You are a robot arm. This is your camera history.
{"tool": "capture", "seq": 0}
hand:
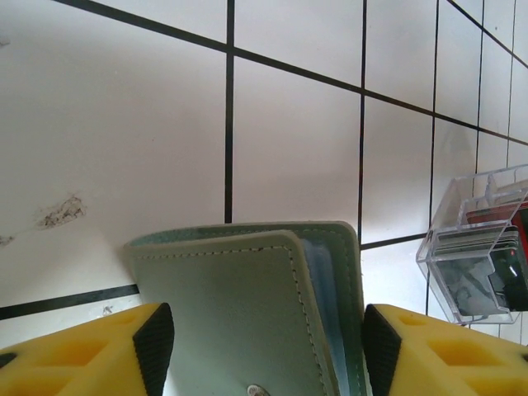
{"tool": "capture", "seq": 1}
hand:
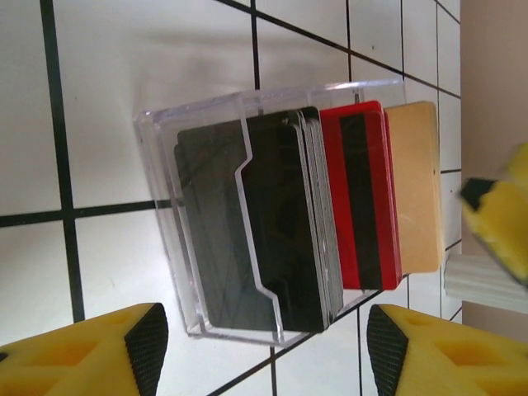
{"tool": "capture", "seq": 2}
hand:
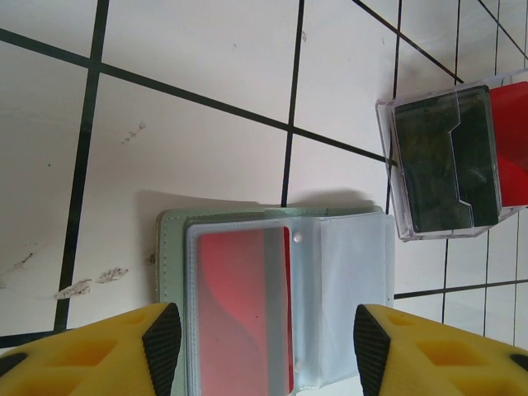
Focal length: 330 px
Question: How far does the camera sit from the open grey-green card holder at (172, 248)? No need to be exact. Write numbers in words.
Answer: One hundred forty millimetres.

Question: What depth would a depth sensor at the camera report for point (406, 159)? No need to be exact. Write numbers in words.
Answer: Two hundred forty-one millimetres.

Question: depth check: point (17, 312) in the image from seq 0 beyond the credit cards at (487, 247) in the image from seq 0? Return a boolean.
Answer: False

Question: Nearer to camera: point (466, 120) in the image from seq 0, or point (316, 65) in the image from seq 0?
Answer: Point (316, 65) in the image from seq 0.

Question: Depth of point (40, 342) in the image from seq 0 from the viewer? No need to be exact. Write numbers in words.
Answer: Sixty-nine millimetres.

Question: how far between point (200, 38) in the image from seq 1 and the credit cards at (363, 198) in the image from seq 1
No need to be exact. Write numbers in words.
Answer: One hundred ten millimetres.

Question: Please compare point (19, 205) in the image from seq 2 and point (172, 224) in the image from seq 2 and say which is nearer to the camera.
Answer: Point (19, 205) in the image from seq 2.

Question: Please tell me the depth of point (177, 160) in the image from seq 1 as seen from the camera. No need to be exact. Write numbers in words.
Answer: One hundred thirty-nine millimetres.

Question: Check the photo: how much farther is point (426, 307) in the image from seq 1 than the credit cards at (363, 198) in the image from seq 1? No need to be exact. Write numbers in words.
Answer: Two hundred sixteen millimetres.

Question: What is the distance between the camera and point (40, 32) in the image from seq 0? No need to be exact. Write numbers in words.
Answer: One hundred one millimetres.

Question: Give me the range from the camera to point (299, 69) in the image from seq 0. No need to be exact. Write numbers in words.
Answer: One hundred seventy-one millimetres.

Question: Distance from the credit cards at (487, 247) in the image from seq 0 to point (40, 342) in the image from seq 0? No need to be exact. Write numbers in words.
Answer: Two hundred sixty-seven millimetres.

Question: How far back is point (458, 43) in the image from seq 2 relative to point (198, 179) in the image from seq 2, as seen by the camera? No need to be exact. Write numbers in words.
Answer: One hundred sixty-two millimetres.

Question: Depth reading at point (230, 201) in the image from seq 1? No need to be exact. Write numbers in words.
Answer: One hundred twenty-four millimetres.

